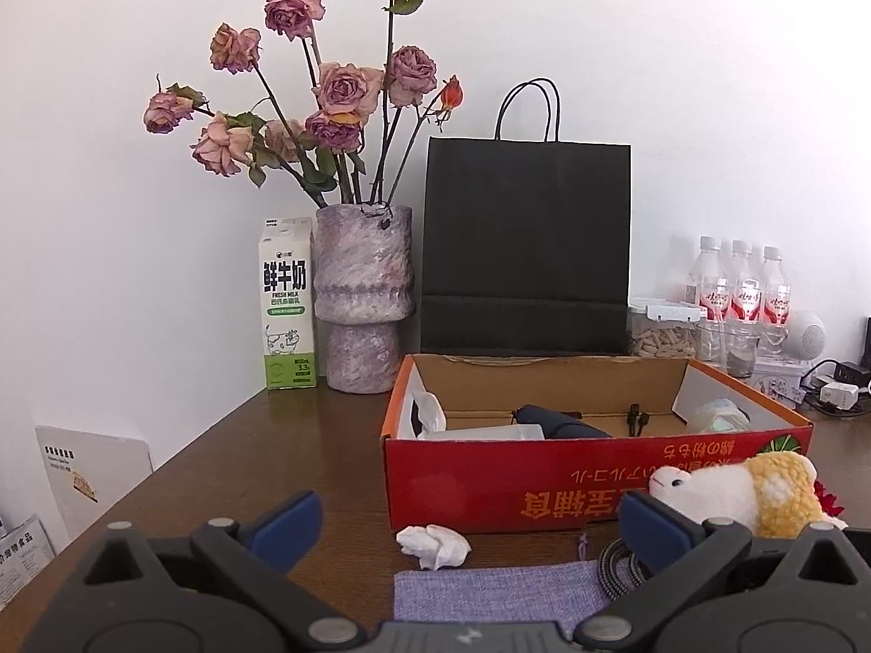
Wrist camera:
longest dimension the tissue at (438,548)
1.6 inches.
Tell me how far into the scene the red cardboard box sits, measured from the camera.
11.3 inches, roughly.
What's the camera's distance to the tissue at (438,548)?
The camera is 10.0 inches from the tissue at (438,548).
